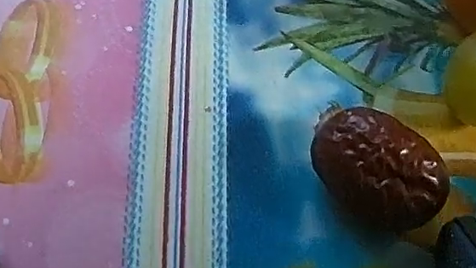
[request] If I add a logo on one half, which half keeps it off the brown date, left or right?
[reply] Left.
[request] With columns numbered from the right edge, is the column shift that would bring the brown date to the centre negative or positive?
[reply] Positive.
